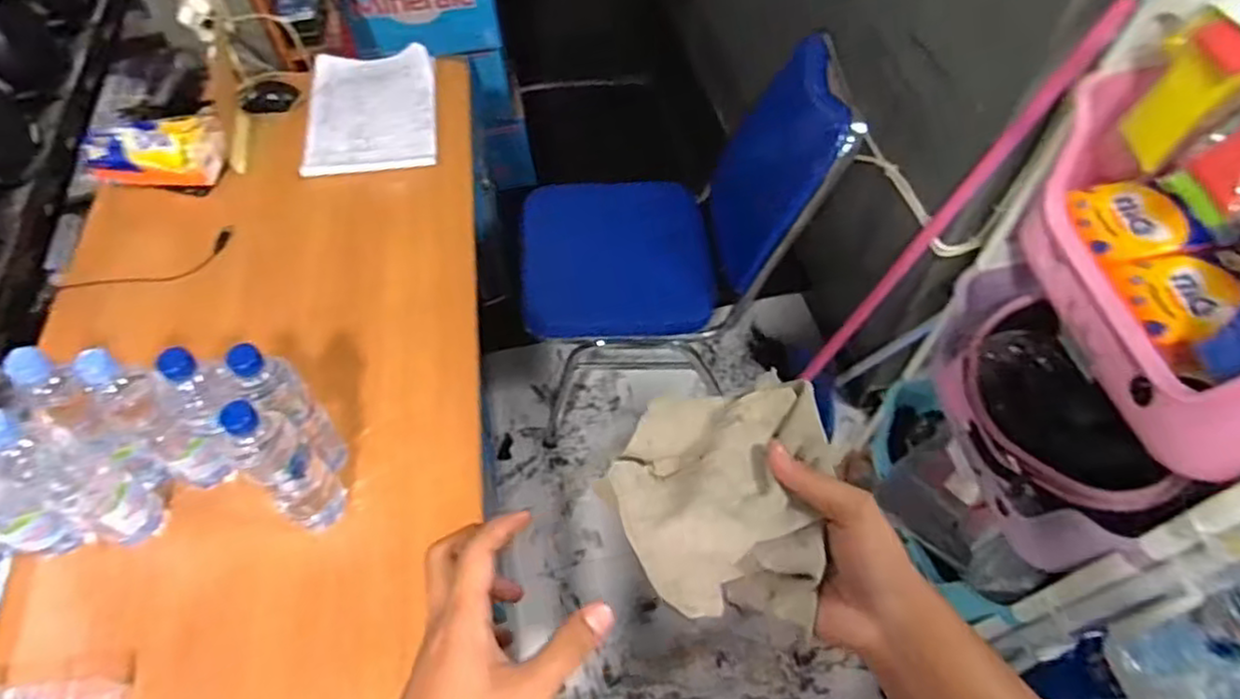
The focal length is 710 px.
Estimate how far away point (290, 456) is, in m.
0.743
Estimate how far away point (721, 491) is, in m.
0.402
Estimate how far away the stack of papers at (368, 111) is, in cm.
131.1
